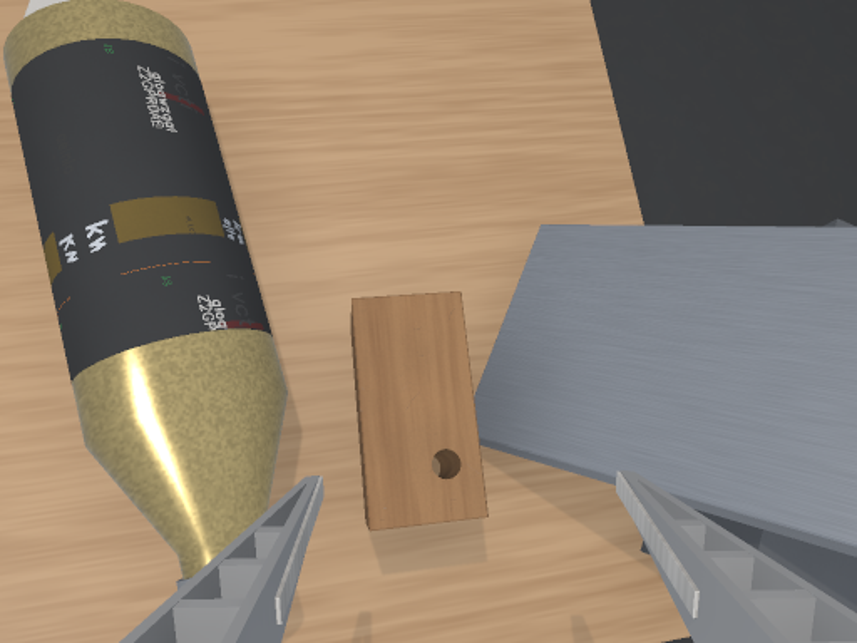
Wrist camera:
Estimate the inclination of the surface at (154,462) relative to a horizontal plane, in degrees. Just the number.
31

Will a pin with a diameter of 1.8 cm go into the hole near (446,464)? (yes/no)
No

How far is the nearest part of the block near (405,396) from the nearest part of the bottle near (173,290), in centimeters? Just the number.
2.2

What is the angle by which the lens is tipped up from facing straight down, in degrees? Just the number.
16

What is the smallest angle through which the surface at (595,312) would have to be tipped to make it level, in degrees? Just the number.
45

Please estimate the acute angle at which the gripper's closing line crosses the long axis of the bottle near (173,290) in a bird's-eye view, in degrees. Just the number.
73

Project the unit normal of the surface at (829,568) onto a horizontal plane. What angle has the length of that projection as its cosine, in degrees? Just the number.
90

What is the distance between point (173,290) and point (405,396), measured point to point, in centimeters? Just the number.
7.5

